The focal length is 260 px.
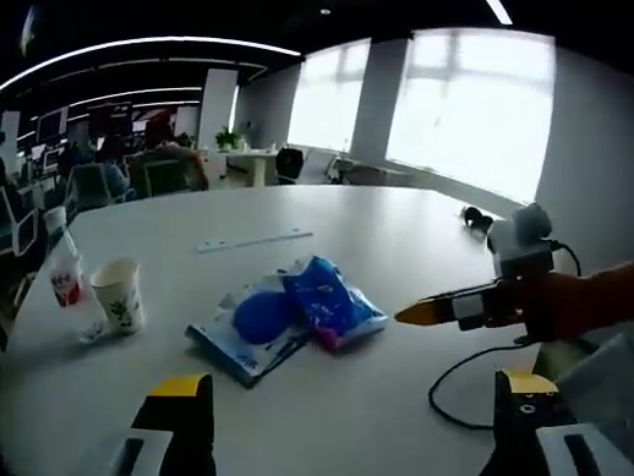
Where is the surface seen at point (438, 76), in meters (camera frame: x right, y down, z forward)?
(1.253, -1.832, 2.216)

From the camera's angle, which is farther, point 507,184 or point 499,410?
point 507,184

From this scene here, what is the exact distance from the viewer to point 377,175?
8.605 ft

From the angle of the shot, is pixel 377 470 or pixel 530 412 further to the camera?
pixel 377 470

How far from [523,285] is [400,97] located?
3.110 meters

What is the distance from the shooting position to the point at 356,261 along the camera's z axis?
543 millimetres

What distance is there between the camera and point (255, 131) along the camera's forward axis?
5572mm

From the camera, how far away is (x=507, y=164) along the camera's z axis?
5.994 feet

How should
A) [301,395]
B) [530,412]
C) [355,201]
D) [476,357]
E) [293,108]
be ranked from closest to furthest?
[530,412], [301,395], [476,357], [355,201], [293,108]

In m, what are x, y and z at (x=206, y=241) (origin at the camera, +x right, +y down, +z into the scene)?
(-0.255, 0.003, 0.557)

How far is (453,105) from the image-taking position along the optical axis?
216.0 cm

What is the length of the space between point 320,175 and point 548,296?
8.868ft

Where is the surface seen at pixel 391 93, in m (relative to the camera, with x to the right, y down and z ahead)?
(0.846, -1.805, 2.743)

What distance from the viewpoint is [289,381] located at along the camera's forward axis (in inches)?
9.68

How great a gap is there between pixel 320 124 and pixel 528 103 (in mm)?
3011

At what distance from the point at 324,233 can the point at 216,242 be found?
281 millimetres

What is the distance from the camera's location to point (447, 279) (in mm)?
509

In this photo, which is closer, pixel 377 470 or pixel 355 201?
pixel 377 470

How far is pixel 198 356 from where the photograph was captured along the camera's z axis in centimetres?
25.8

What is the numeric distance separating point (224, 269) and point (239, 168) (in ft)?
15.854

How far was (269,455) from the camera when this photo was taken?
0.529ft

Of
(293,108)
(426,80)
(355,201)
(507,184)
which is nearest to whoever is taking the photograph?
(355,201)

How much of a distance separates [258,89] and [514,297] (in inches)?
256.82
